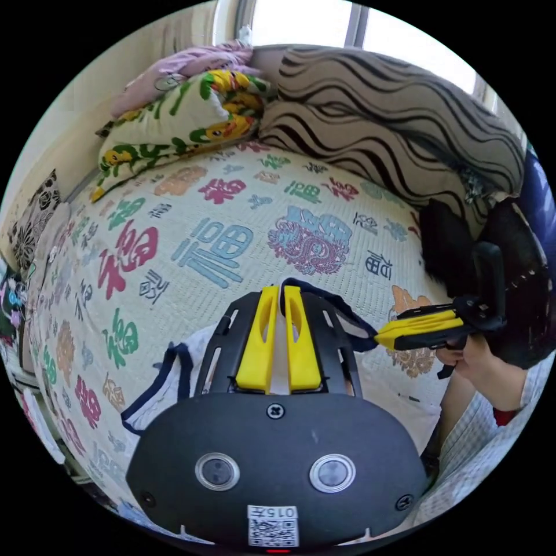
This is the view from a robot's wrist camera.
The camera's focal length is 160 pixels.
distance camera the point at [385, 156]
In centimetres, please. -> 34.0
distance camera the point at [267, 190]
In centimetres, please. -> 35.6
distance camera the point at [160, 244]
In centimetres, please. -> 27.2
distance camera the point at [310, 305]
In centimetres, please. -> 10.0
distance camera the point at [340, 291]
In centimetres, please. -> 25.9
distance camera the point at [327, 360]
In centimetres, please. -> 6.8
